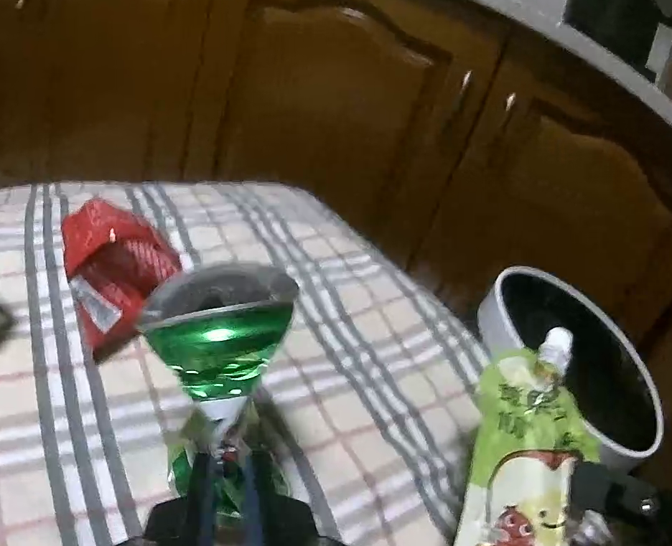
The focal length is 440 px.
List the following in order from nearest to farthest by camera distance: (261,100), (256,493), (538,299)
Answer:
1. (256,493)
2. (538,299)
3. (261,100)

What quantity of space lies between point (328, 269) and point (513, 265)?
0.49 m

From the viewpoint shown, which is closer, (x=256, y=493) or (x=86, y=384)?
(x=256, y=493)

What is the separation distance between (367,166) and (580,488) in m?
0.60

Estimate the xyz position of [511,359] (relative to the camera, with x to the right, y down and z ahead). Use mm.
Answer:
(85, 37, 197)

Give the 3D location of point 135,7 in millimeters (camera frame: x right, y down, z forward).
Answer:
(-319, -507, 646)

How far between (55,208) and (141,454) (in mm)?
199

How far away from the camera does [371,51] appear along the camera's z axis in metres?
0.60

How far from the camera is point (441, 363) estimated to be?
26.7 centimetres

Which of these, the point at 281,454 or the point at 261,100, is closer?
the point at 281,454

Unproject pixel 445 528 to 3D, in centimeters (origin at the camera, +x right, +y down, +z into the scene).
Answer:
(5.7, 11.3, 17.7)

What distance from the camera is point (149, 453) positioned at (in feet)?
0.51

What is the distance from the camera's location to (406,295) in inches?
11.76

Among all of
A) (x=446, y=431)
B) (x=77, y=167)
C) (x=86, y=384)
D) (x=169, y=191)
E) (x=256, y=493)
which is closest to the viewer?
(x=256, y=493)

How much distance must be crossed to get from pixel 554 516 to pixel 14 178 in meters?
1.27

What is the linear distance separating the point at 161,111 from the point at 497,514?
2.653 ft

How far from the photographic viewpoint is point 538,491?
150mm

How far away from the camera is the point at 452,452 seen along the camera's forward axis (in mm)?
218

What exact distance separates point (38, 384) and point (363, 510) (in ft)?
0.51

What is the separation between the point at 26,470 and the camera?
0.13 meters

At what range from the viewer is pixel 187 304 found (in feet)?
0.39

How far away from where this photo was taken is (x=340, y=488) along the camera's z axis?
0.575ft

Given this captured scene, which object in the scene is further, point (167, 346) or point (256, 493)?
point (167, 346)
